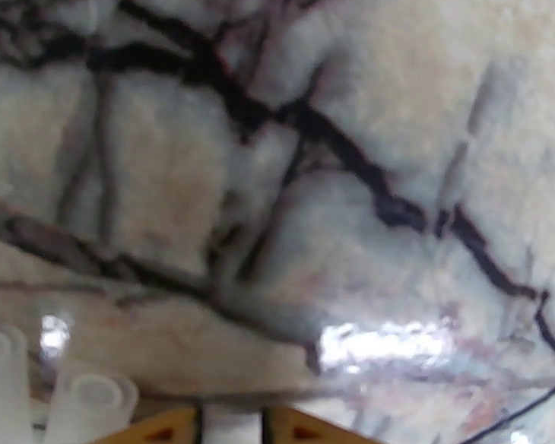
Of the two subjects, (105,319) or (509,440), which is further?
(509,440)

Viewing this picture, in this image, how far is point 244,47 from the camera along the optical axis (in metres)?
0.077

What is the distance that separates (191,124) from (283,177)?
1.8cm

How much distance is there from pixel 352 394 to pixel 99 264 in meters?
0.059

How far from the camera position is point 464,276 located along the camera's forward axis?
9.9 centimetres

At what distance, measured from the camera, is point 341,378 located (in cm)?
10.2

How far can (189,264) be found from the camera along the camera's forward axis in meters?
0.087

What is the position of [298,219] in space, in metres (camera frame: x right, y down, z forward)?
(0.004, 0.000, 0.088)

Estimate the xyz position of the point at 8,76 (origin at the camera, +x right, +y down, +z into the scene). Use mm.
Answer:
(-43, -23, 71)

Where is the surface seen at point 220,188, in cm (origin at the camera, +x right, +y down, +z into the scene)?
(-0.9, -0.5, 8.4)

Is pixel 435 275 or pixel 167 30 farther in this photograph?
pixel 435 275

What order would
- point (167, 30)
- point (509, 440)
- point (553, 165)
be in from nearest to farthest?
1. point (167, 30)
2. point (553, 165)
3. point (509, 440)

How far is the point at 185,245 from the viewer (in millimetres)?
86

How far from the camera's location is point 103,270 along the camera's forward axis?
85 millimetres

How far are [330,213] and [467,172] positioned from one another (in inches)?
1.11

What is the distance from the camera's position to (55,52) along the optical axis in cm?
7.1

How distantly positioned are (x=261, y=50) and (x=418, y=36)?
0.091 ft

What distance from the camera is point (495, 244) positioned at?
99 millimetres

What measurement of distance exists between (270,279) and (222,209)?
16 mm

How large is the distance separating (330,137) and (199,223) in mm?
26

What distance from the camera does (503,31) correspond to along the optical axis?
3.29 inches

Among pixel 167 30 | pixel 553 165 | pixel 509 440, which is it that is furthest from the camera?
pixel 509 440
